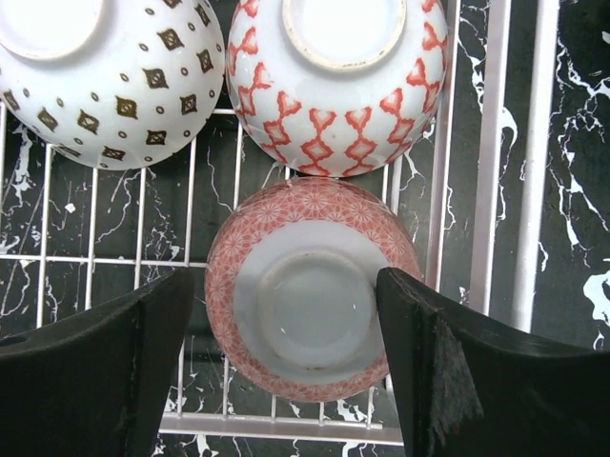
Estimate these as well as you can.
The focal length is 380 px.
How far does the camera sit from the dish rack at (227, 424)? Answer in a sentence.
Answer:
The estimated depth of the dish rack at (227, 424) from the camera is 201 millimetres.
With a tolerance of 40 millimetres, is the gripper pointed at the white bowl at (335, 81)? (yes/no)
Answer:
No.
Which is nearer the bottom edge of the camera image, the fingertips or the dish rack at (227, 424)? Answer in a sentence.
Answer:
The dish rack at (227, 424) is nearer the bottom of the camera image than the fingertips.
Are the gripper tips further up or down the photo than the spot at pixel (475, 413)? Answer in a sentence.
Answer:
In the photo, the gripper tips appear further up.
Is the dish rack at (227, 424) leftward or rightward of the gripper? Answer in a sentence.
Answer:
With respect to the fingers, the dish rack at (227, 424) is located on the left.
